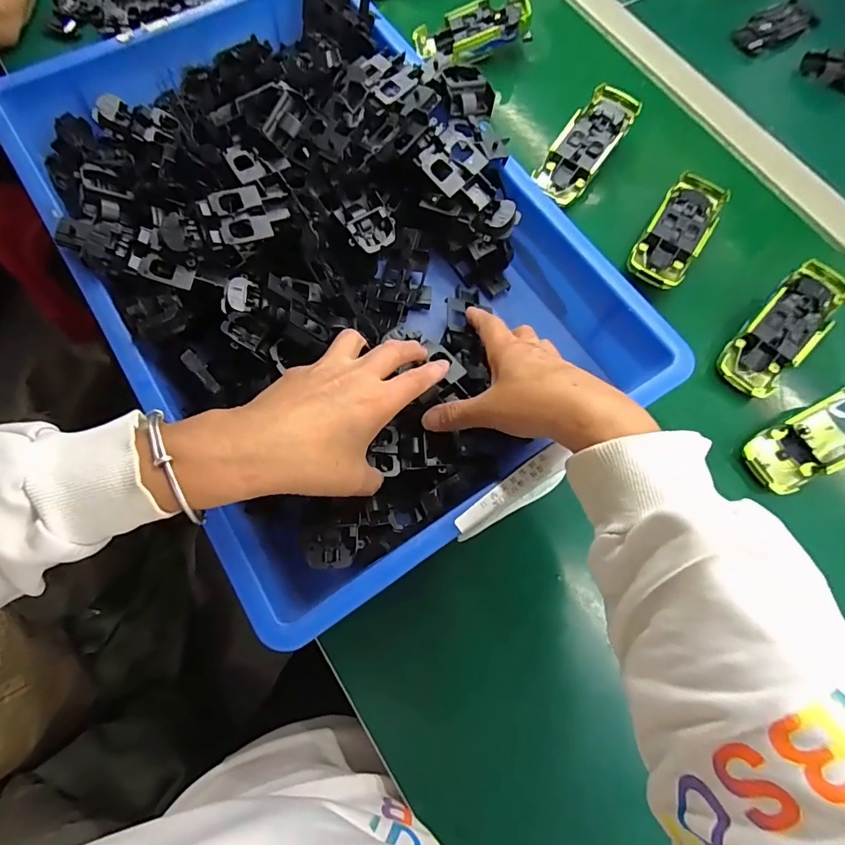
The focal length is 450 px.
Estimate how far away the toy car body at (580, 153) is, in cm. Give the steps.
Endpoints: (624, 91), (548, 195)
Actual size ~ 13.8 cm
Size in pixels = sqrt((624 - 548)**2 + (195 - 91)**2) = 129 px
Distance from the camera = focal length * actual size / size in pixels = 450 * 13.8 / 129 = 48.1 cm
